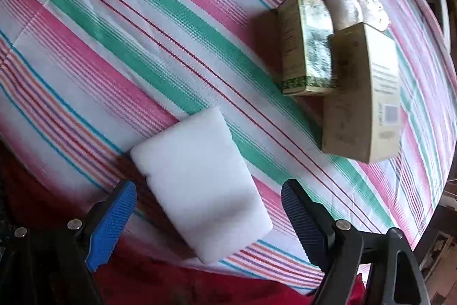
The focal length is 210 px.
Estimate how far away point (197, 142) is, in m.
0.13
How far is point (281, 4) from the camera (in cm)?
14.1
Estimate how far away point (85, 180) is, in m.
0.13
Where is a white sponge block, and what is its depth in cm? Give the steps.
Pixel: (192, 166)
Endpoints: (164, 211), (246, 166)
Span in the image = sqrt((246 - 164)^2 + (211 - 166)^2) = 94 px
Real span ≈ 6.0 cm
Distance = focal length * real span / span in the image = 210 * 6.0 / 94 = 13.4 cm
